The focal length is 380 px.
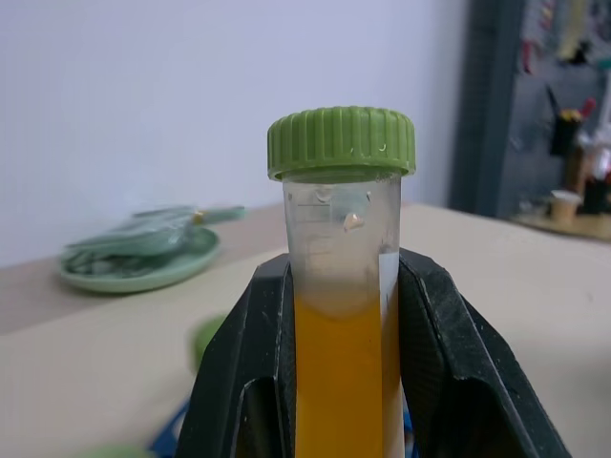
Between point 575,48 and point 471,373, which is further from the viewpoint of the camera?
point 575,48

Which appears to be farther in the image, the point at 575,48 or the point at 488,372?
the point at 575,48

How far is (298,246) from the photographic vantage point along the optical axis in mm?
84

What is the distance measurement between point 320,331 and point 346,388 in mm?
14

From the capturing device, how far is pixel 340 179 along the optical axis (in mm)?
78

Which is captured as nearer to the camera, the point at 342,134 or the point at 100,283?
the point at 342,134

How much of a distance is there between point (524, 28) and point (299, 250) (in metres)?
1.193

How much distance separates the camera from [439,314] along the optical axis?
6.6 centimetres

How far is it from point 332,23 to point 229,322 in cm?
82.5

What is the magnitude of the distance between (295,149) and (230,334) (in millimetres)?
37

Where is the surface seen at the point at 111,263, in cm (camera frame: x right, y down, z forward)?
(-23.3, 3.8, 44.5)

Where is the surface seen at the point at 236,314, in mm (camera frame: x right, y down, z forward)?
(-13, 16, 71)

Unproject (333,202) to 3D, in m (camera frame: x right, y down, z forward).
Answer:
(0.006, -0.006, 0.079)

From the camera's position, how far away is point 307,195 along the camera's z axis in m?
0.081

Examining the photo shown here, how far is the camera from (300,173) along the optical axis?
0.078 metres

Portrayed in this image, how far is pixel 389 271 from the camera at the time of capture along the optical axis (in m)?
0.080

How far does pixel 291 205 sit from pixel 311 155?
0.015 meters

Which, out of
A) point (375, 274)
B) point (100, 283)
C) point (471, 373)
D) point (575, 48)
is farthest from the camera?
point (575, 48)

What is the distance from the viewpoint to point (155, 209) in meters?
0.600

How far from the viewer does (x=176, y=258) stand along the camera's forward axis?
472 millimetres

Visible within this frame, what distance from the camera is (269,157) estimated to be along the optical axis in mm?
83

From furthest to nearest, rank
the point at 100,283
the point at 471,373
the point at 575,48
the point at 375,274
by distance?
the point at 575,48
the point at 100,283
the point at 375,274
the point at 471,373

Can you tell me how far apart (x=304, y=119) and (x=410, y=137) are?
24 millimetres
